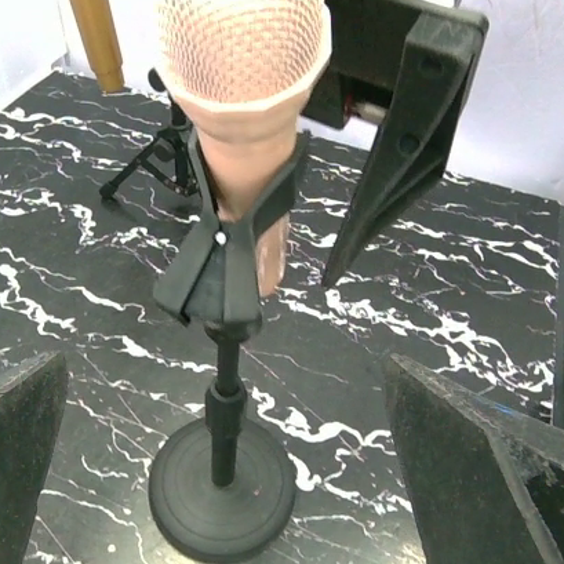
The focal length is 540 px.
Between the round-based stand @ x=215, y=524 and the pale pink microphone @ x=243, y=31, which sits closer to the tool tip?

the pale pink microphone

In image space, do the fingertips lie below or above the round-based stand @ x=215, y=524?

above

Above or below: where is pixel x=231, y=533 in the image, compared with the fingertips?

below

